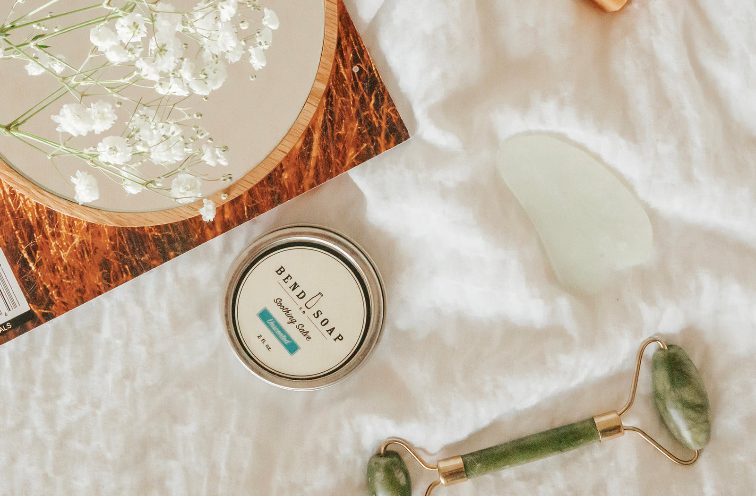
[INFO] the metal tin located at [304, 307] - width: 65 mm
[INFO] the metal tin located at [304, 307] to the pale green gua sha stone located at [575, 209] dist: 118 mm
